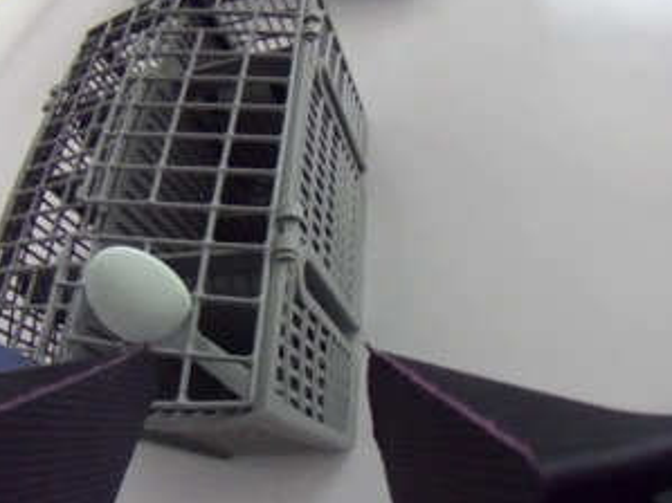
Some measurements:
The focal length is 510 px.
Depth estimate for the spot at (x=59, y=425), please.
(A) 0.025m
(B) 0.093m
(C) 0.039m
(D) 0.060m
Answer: D
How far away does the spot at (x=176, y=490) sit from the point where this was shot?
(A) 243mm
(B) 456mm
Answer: A
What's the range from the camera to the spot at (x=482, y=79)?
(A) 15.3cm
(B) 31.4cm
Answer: B
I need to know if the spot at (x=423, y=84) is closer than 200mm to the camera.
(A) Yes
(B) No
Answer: B
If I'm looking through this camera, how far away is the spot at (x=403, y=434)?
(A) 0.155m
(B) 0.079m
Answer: B
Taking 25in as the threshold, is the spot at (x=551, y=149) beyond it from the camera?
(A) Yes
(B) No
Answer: B
